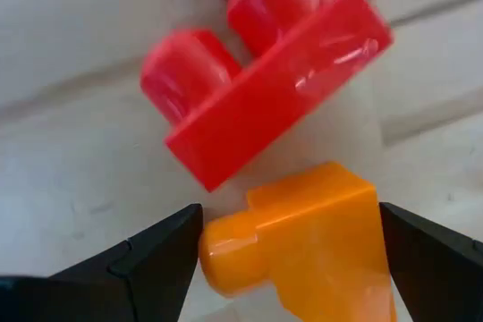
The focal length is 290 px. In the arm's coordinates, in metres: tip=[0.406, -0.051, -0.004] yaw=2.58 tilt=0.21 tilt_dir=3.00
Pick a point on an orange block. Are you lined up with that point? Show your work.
Orange block: pixel (307, 237)
Spot straight below the gripper: (291, 214)
Gap right in the picture: about -0.002 m
Gap up in the picture: about 0.003 m
Picture right, in the arm's axes = (cos(yaw), sin(yaw)) = (cos(2.58), sin(2.58)) = (-0.846, 0.533)
Picture up, in the arm's axes = (-sin(yaw), cos(yaw)) = (-0.533, -0.846)
Move = gap right * picture right + gap up * picture up = -0.002 * (-0.846, 0.533) + 0.003 * (-0.533, -0.846) = (0.000, -0.004) m
New position = tip + move = (0.406, -0.051) + (0.000, -0.004) = (0.406, -0.055) m
Distance to move = sqrt(0.000^2 + (-0.004)^2) = 0.004 m
Lined up (within 0.02 m)? 0.004 < 0.02, so yes
